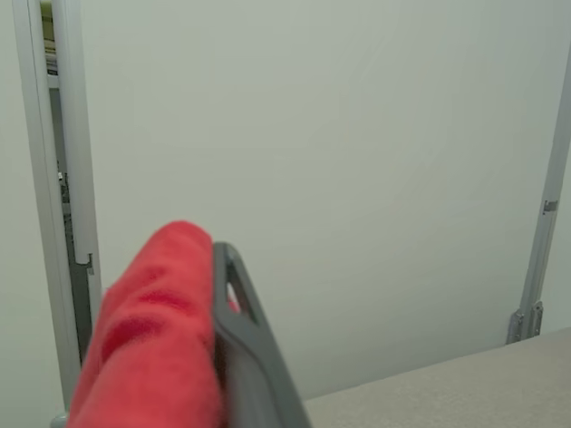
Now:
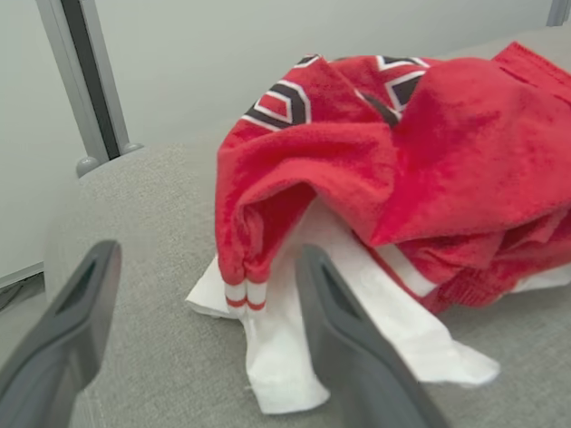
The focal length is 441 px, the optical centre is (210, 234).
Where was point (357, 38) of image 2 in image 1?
[341, 312]
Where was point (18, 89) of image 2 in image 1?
[11, 346]
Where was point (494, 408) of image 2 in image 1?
out of view
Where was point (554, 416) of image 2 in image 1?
out of view
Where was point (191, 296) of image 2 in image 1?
out of view
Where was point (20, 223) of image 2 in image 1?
out of view
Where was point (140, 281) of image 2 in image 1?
out of view
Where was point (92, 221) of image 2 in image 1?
out of view
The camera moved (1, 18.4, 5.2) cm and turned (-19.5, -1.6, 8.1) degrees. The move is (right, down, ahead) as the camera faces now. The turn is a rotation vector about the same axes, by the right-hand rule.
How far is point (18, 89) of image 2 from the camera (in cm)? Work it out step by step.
Same point in image 1: (11, 346)
Lens distortion: small
Corrected for the turn = (11, 346) rotated by (19.5, 1.6, -8.1) degrees = (39, 218)
Disparity in y = 218 - 89 = 129 px
Pixels from centre = 218 - 234 = -16 px
Depth = (focal length × move down - pixels from centre × move ahead) / disparity = (441 × 18.4 - (-16) × 5.2) / 129 = (8114.4 - (-83.2)) / 129 = 8197.6 / 129 = 63.5 cm
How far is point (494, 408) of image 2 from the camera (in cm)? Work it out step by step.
Same point in image 1: out of view, so can't triangulate
Depth ≈ 18.3 cm
